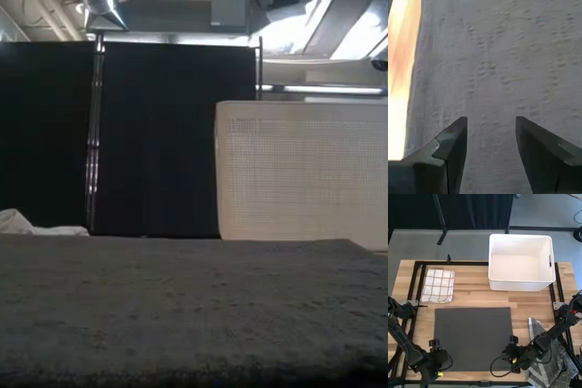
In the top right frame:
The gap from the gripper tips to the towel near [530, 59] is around 3.6 inches.
